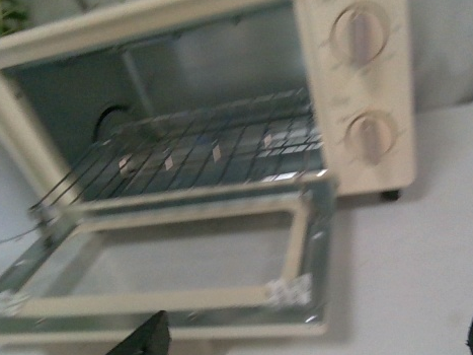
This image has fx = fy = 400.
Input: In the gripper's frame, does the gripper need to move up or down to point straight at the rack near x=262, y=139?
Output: down
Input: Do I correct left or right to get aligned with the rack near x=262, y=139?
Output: left
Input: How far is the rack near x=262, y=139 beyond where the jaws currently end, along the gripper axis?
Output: 35.4 cm
